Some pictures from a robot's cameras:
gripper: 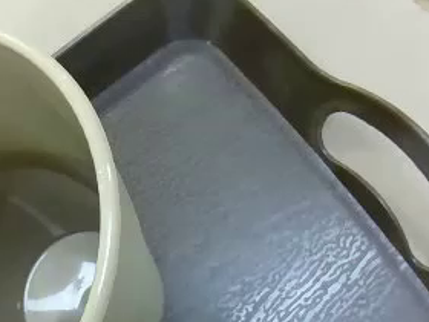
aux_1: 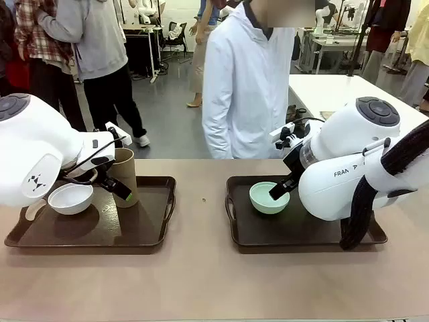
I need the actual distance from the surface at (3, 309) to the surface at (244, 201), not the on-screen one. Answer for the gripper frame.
11.7 cm

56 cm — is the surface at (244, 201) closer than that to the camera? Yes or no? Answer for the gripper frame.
Yes

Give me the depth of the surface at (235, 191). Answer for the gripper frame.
25.6 cm

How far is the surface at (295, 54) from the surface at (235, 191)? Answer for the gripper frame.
6.9 cm

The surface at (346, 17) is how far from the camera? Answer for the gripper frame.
29.2 cm

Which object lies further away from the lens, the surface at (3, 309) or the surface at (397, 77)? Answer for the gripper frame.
The surface at (397, 77)

